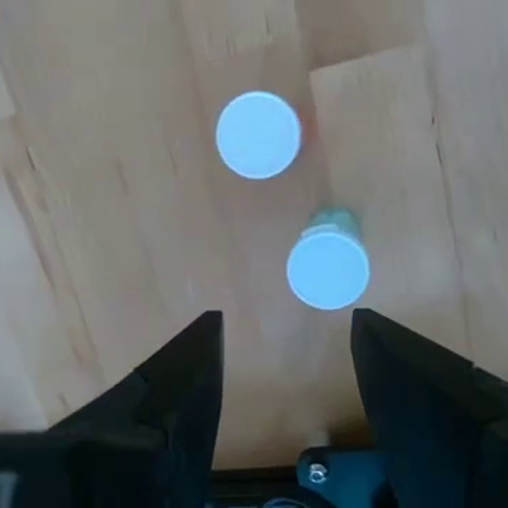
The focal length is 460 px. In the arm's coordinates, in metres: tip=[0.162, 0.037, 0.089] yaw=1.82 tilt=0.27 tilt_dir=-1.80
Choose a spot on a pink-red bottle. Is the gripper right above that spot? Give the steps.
Pink-red bottle: pixel (258, 137)
Going straight down, the gripper lands at: (313, 284)
Error right in the image ≈ -0.018 m
Error up in the image ≈ 0.046 m
Image right, in the arm's axes = (cos(yaw), sin(yaw)) = (cos(1.82), sin(1.82)) = (-0.247, 0.969)
Image up, in the arm's axes = (-sin(yaw), cos(yaw)) = (-0.969, -0.247)
Move = error right × image right + error up × image up = -0.018 × (-0.247, 0.969) + 0.046 × (-0.969, -0.247) = (-0.040, -0.029) m
Target = tip + move = (0.162, 0.037) + (-0.040, -0.029) = (0.122, 0.008) m
Length of the move = √((-0.040)² + (-0.029)²) = 0.049 m
Lined up (within 0.02 m)? 0.049 ≥ 0.02, so no
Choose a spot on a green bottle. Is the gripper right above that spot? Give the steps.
Green bottle: pixel (326, 265)
Going straight down, the gripper lands at: (313, 284)
Error right in the image ≈ 0.004 m
Error up in the image ≈ 0.006 m
Image right, in the arm's axes = (cos(yaw), sin(yaw)) = (cos(1.82), sin(1.82)) = (-0.247, 0.969)
Image up, in the arm's axes = (-sin(yaw), cos(yaw)) = (-0.969, -0.247)
Move = error right × image right + error up × image up = 0.004 × (-0.247, 0.969) + 0.006 × (-0.969, -0.247) = (-0.007, 0.002) m
Target = tip + move = (0.162, 0.037) + (-0.007, 0.002) = (0.155, 0.039) m
Length of the move = √((-0.007)² + 0.002²) = 0.007 m
Lined up (within 0.02 m)? 0.007 < 0.02, so yes
